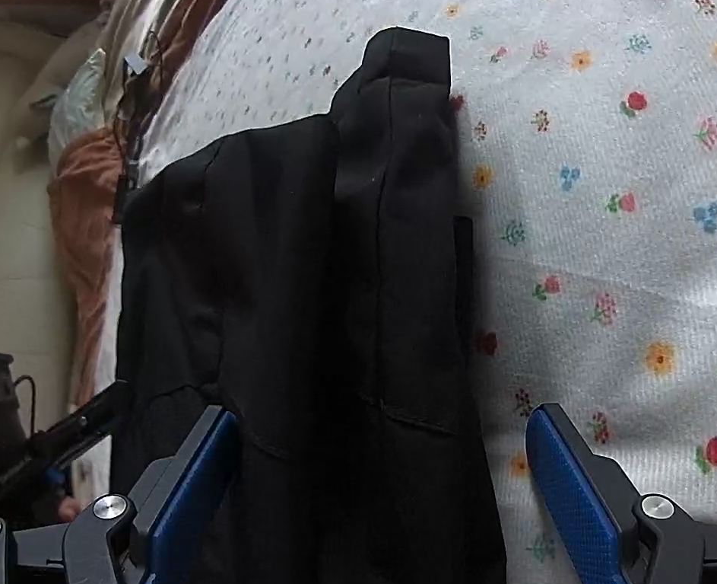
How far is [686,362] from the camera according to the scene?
0.255 ft

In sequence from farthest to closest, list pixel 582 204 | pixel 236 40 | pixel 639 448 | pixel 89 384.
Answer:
pixel 89 384 > pixel 236 40 > pixel 582 204 > pixel 639 448

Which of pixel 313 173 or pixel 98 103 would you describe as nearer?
pixel 313 173

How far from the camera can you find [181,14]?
2.076ft

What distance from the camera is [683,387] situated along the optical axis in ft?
0.252

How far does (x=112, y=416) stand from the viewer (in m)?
0.240

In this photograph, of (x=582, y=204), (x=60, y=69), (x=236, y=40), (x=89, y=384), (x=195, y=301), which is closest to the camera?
(x=582, y=204)

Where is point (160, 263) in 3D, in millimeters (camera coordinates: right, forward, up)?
(-85, 188, 12)

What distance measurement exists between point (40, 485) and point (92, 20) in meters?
1.589

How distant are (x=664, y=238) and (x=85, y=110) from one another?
1.190 m

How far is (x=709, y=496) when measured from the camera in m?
0.065

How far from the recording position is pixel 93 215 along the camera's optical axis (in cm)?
93.1

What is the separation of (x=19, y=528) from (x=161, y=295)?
0.194 m

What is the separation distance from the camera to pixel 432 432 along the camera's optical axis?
0.095 metres

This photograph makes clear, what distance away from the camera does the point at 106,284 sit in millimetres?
836

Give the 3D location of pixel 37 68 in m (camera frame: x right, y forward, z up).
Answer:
(-1.212, 1.301, 0.826)

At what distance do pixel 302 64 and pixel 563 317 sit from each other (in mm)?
237

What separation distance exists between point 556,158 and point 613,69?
0.101 ft

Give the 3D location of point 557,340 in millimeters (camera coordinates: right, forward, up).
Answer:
(48, 105, -12)

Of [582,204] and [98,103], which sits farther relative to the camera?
[98,103]

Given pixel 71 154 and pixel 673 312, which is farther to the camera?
pixel 71 154

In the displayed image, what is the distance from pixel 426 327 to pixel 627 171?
0.062 metres

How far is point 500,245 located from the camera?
12.5 cm
